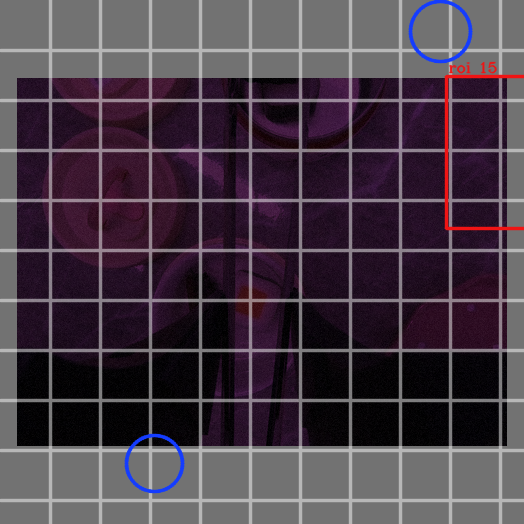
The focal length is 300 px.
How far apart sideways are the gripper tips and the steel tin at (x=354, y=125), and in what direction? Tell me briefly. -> Looks like 0.063 m right.
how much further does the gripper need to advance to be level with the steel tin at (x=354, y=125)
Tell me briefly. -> Approximately 0.120 m.
